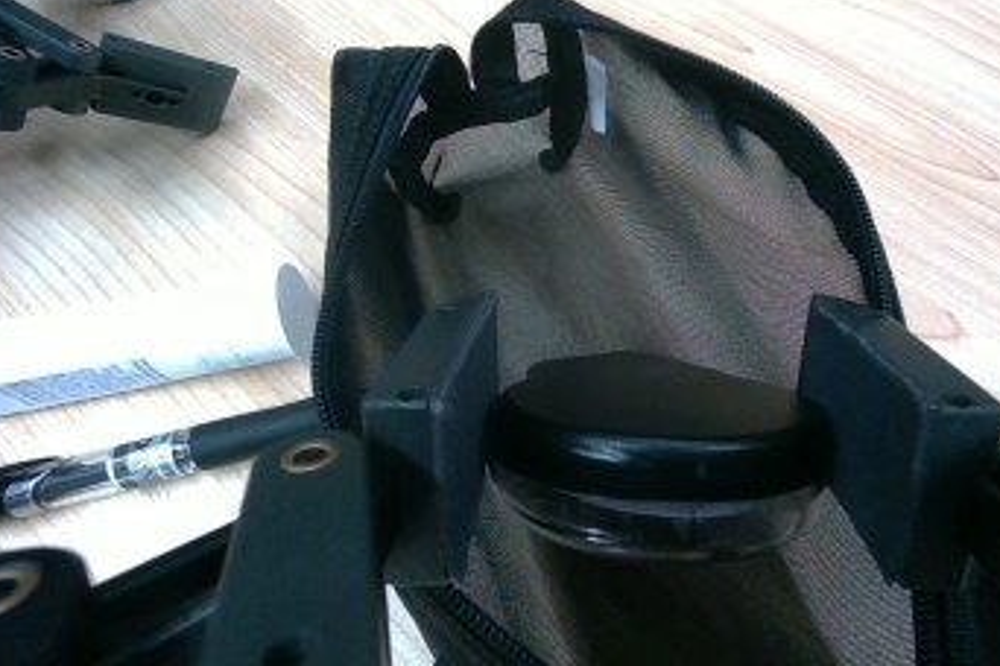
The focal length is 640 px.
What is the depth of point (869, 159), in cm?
21.7
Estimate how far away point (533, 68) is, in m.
0.179
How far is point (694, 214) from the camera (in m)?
0.195
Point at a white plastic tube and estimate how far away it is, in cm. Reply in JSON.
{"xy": [74, 354], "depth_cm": 16.0}
